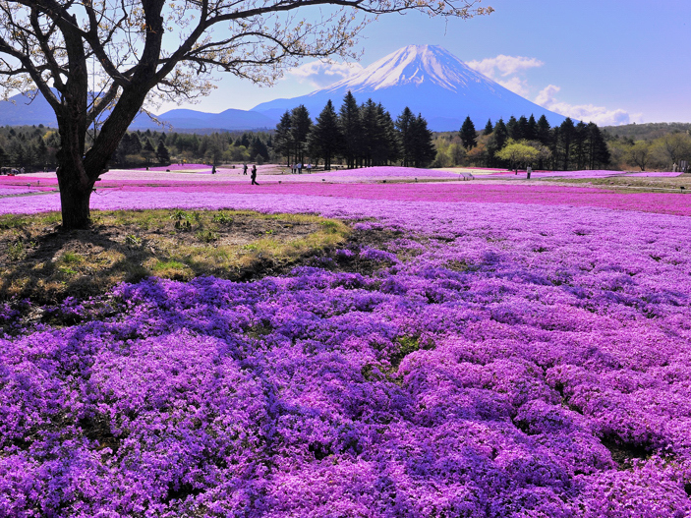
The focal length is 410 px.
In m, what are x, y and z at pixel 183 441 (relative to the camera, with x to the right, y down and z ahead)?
(-1.51, 1.70, 3.78)

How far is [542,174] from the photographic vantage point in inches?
2709

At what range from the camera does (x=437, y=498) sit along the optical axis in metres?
3.26

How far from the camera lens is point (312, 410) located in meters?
4.30

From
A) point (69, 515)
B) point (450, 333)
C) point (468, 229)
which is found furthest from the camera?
point (468, 229)

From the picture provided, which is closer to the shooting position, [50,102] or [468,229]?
[50,102]

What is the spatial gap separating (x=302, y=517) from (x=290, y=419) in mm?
1145

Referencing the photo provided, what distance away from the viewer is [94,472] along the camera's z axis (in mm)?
3404

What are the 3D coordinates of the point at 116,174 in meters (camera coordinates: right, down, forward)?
(-34.34, -12.66, 60.73)

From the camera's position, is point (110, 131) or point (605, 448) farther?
point (110, 131)

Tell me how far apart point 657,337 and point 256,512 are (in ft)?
20.8

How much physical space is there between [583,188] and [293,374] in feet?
132

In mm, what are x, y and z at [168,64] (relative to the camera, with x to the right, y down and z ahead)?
(-4798, -5272, 11007)

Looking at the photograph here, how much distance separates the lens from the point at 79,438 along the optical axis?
3823 millimetres

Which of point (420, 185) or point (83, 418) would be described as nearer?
point (83, 418)

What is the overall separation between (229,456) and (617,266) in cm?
1034

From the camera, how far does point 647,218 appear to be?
1798 cm

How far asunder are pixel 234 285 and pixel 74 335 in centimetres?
287

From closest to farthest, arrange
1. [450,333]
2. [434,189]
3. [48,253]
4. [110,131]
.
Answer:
[450,333]
[48,253]
[110,131]
[434,189]

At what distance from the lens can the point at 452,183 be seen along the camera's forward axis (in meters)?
46.1

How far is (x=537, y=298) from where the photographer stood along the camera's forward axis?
8.04 metres

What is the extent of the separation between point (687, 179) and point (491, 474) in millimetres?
63951

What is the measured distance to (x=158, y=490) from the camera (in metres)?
3.29
